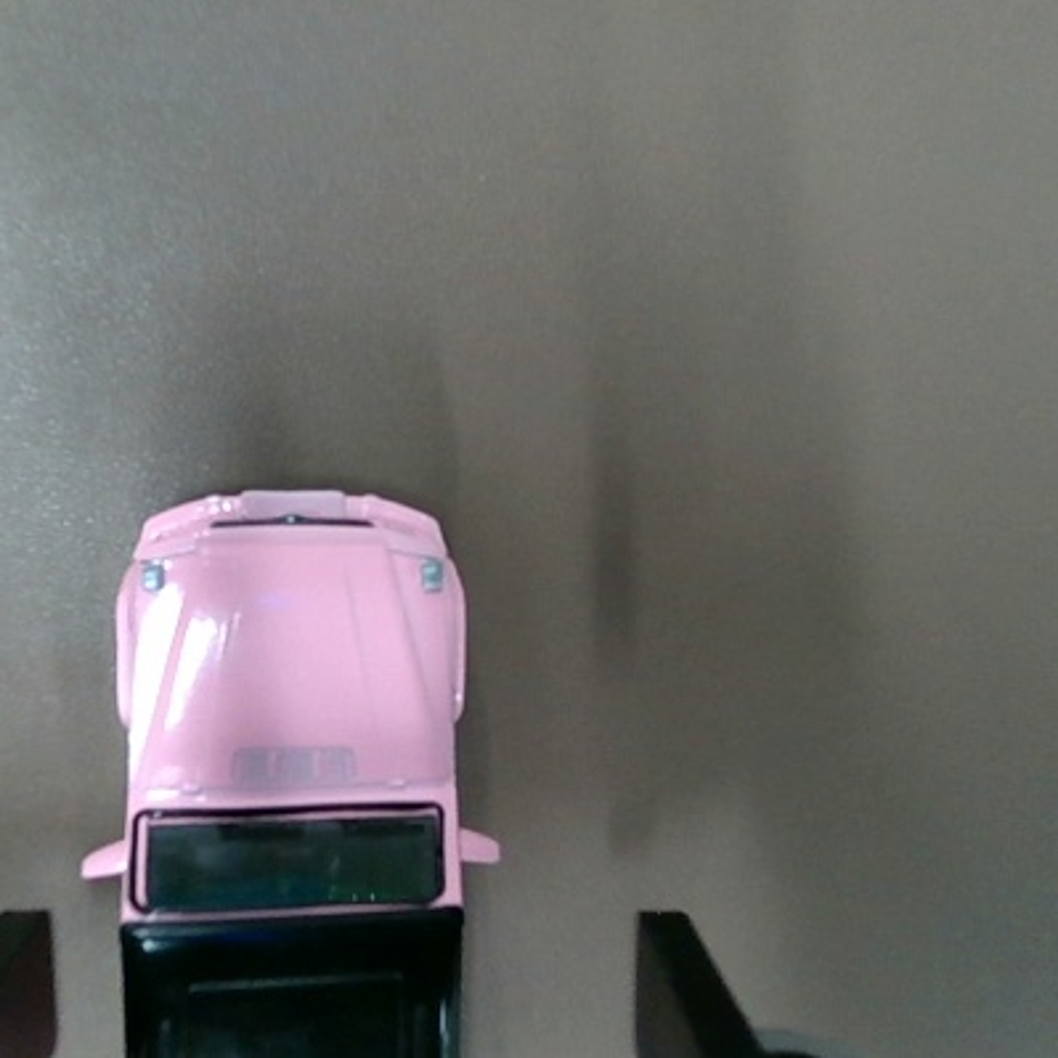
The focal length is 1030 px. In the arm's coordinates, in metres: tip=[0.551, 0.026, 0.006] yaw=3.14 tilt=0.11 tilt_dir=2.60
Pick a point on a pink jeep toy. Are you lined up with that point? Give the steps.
Pink jeep toy: at (293, 852)
Going straight down, the gripper lands at: (346, 933)
Gap right in the picture: about -0.007 m
Gap up in the picture: about 0.025 m
Picture right, in the arm's axes = (cos(yaw), sin(yaw)) = (cos(3.14), sin(3.14)) = (-1.000, 0.002)
Picture up, in the arm's axes = (-sin(yaw), cos(yaw)) = (-0.002, -1.000)
Move = gap right * picture right + gap up * picture up = -0.007 * (-1.000, 0.002) + 0.025 * (-0.002, -1.000) = (0.007, -0.025) m
Target = tip + move = (0.551, 0.026) + (0.007, -0.025) = (0.558, 0.001) m
Length of the move = sqrt(0.007^2 + (-0.025)^2) = 0.026 m
Lined up (within 0.02 m)? 0.026 >= 0.02, so no
